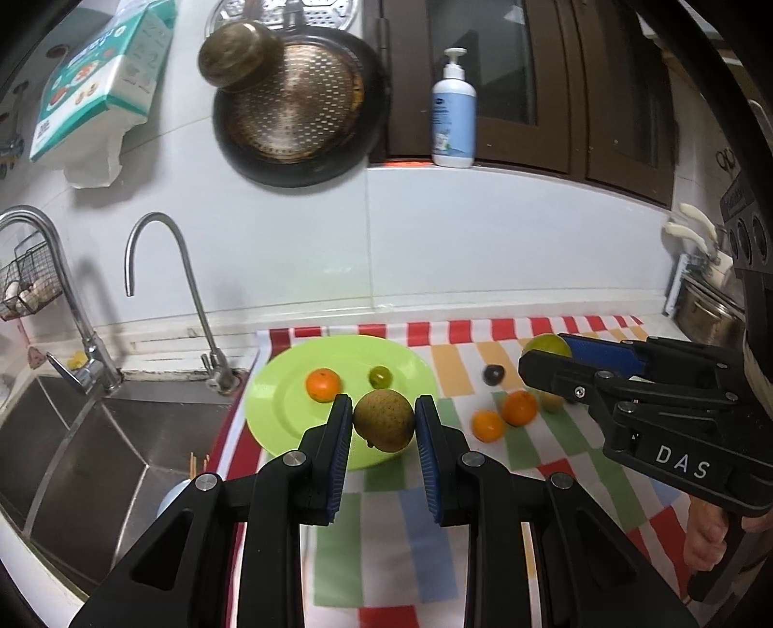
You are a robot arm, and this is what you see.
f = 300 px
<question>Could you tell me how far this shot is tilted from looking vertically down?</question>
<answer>62 deg</answer>
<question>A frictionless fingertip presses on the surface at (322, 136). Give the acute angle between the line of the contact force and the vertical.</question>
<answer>84 deg</answer>
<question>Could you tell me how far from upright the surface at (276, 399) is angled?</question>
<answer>69 deg</answer>
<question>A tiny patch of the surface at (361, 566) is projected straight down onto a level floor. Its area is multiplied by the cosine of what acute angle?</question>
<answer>0 deg</answer>
